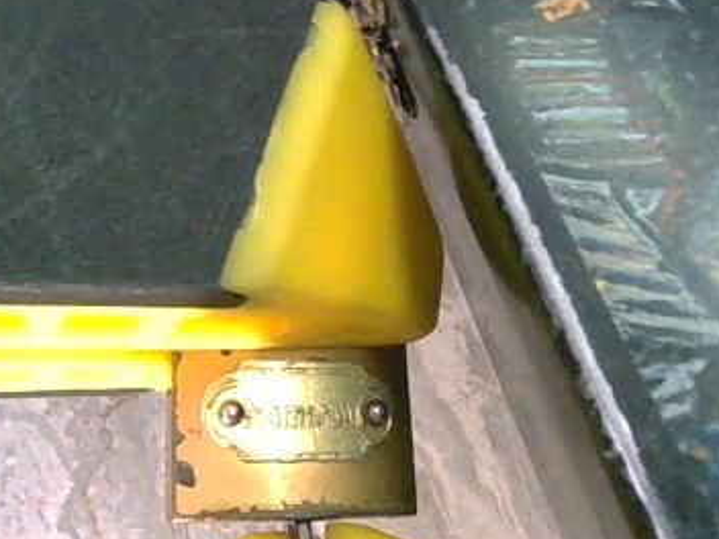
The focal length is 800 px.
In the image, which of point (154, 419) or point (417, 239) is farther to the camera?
point (154, 419)

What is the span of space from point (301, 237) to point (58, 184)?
2.3cm

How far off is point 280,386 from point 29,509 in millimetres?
113

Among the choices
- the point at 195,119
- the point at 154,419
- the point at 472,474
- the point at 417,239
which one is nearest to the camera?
the point at 195,119

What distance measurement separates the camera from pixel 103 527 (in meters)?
0.17

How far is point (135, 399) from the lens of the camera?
7.15 inches

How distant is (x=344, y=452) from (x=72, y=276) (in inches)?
1.65

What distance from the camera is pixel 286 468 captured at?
92mm

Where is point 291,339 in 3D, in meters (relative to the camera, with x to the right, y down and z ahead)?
(-0.008, 0.008, 0.090)

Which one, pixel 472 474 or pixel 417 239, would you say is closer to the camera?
pixel 417 239

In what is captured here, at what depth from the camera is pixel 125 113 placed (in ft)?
0.23

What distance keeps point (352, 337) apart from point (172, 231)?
29 mm

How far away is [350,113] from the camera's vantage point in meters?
0.08

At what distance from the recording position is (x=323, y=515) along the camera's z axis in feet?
0.30

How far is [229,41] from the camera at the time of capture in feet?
0.26

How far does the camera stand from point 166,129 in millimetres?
73

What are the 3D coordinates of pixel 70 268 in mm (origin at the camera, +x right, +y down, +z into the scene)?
(-24, 0, 66)

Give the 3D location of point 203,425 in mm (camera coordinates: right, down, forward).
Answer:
(-18, 18, 91)

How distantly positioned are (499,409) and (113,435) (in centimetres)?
8.7

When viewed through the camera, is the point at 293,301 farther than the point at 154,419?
No

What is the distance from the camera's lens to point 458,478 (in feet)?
0.52

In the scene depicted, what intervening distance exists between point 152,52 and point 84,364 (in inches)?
1.71

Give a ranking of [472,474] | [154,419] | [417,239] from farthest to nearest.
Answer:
[154,419], [472,474], [417,239]
